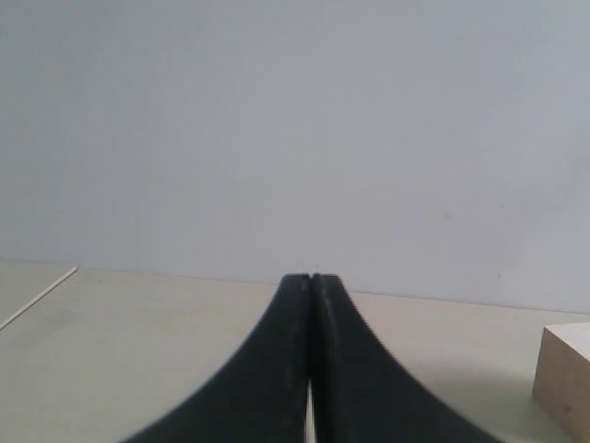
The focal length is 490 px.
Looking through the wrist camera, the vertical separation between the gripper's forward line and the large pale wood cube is 0.249 metres down.
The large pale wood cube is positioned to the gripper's right.
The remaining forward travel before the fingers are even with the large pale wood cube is 0.247 metres.
